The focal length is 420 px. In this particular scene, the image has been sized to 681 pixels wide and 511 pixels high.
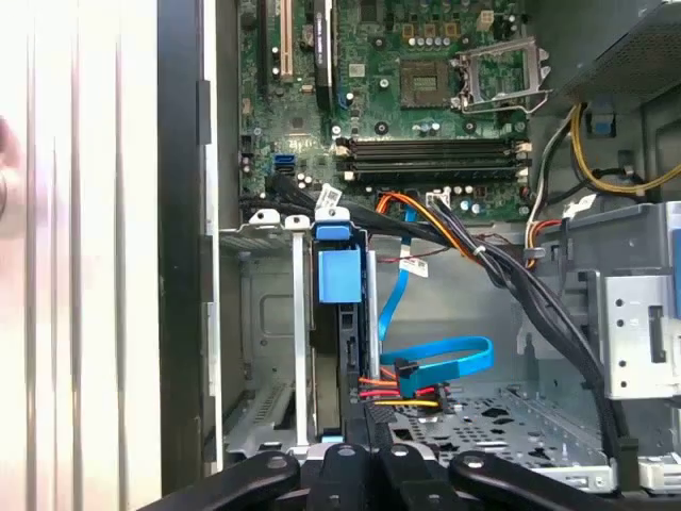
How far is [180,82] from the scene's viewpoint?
0.652ft

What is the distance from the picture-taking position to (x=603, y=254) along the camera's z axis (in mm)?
261

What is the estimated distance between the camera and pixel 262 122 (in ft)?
1.168

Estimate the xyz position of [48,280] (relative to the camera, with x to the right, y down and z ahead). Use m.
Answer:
(-0.255, 0.016, 0.367)

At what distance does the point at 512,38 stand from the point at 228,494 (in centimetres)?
40.0

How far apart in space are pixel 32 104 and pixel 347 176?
0.296 meters

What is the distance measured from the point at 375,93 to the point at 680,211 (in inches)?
9.34

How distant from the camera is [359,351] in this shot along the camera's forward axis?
0.719 ft

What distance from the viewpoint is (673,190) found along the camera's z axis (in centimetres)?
33.0

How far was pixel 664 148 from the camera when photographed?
34.5cm

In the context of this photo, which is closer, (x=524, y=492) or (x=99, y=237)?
(x=524, y=492)

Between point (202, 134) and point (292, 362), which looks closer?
point (202, 134)

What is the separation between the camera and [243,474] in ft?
0.337

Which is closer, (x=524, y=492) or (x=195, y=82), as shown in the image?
(x=524, y=492)

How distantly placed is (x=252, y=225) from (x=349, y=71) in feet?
0.691

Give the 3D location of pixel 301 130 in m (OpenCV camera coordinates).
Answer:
(-0.032, -0.111, 0.357)

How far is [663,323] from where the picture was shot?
0.208 meters

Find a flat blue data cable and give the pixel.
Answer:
(447,357)
